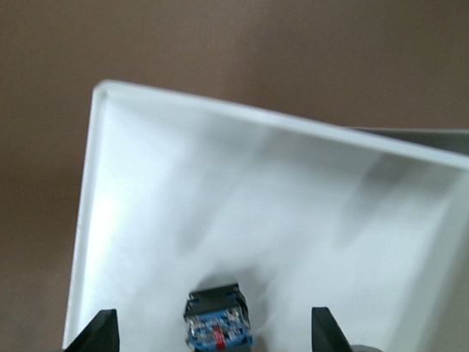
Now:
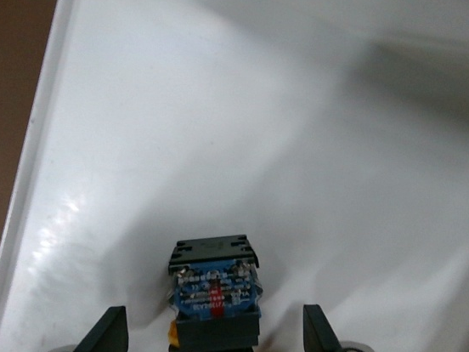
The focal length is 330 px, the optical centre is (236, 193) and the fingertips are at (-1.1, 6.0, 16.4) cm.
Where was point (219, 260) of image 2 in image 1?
[217, 311]
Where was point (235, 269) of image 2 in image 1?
[229, 315]
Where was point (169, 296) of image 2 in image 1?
[186, 338]
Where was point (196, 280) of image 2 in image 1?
[203, 326]
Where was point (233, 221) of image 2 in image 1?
[227, 273]
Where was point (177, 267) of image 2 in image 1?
[189, 317]
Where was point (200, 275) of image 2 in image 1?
[205, 323]
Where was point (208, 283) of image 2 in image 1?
[211, 327]
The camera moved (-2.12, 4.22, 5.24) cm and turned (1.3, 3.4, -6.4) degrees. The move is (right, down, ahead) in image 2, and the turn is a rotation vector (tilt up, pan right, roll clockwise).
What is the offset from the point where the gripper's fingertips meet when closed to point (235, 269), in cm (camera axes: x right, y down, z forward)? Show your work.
Same point in image 1: (229, 315)
Lens distortion: small
With the camera's turn undone = (229, 315) rotated by (-1.3, -3.4, 6.4) degrees = (195, 321)
Shift in y = 321 - 269 = 52 px
Pixels from centre = 321 - 193 = 128 px
Depth = (focal length · move down - pixels from centre · move ahead) / shift = (330 · 4.22 - 128 · 5.24) / 52 = (1392.6 - 670.72) / 52 = 721.88 / 52 = 13.9 cm
Right of the camera = (x - centre x) · depth / focal length = (235 - 236) · 13.9 / 330 = 0.0 cm
Down from the camera = (y - centre y) · depth / focal length = (269 - 193) · 13.9 / 330 = 3.2 cm
From the fingertips = (right, down, depth) - fingertips = (0.0, 3.2, 13.9) - (-1.1, 6.0, 16.4) = (1.1, -2.8, -2.5) cm
Between the fingers? no
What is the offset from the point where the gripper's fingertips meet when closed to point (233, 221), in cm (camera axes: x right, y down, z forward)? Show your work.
Same point in image 1: (227, 273)
Lens distortion: small
With the camera's turn undone = (227, 273) rotated by (-1.3, -3.4, 6.4) degrees = (198, 279)
Shift in y = 279 - 221 = 58 px
Pixels from centre = 279 - 193 = 86 px
Depth = (focal length · move down - pixels from centre · move ahead) / shift = (330 · 4.22 - 86 · 5.24) / 58 = (1392.6 - 450.64) / 58 = 941.96 / 58 = 16.2 cm
Right of the camera = (x - centre x) · depth / focal length = (233 - 236) · 16.2 / 330 = -0.1 cm
Down from the camera = (y - centre y) · depth / focal length = (221 - 193) · 16.2 / 330 = 1.4 cm
From the fingertips = (right, down, depth) - fingertips = (-0.1, 1.4, 16.2) - (-1.1, 6.0, 16.4) = (1.0, -4.6, -0.2) cm
Between the fingers? no
